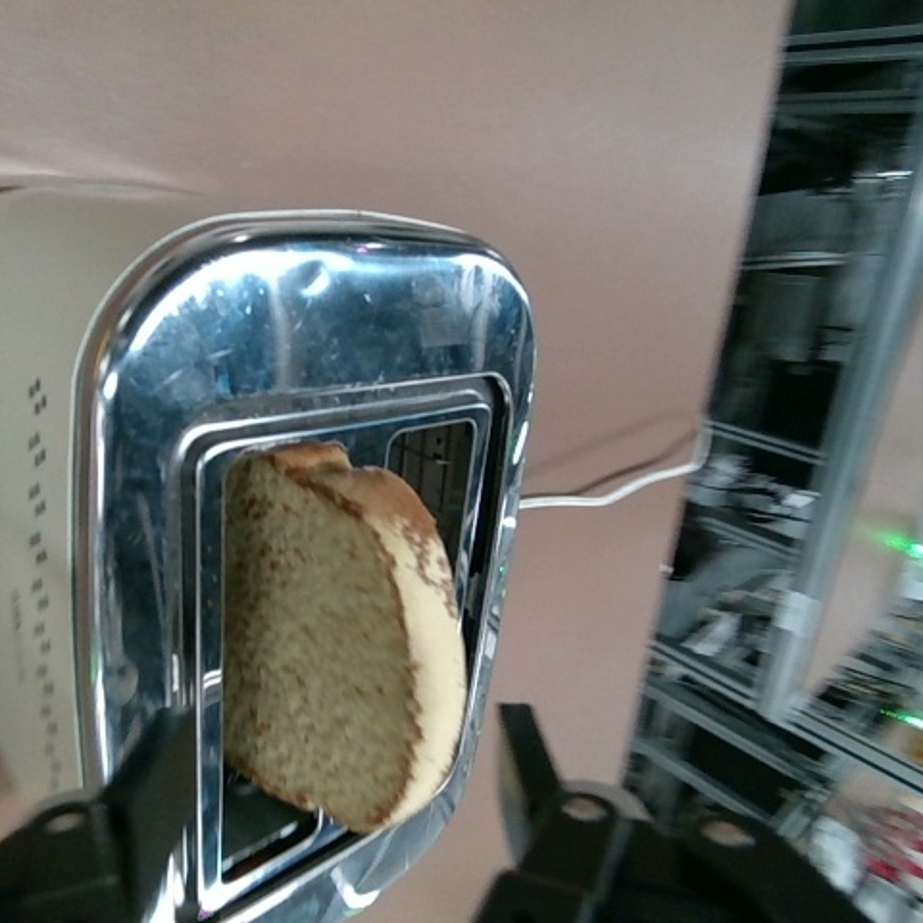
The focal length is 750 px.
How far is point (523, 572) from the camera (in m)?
0.61
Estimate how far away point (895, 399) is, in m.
1.09
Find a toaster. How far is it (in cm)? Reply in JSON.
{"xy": [127, 337], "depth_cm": 15.0}
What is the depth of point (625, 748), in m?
0.89
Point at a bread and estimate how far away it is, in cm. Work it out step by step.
Position in the image: (345, 681)
Endpoints: (344, 454), (344, 823)
Size in pixels = 823 − 454 = 369 px
Real size ≈ 9.7 cm
Distance = focal length × real size ÷ size in pixels = 750 × 9.7 ÷ 369 = 19.7 cm
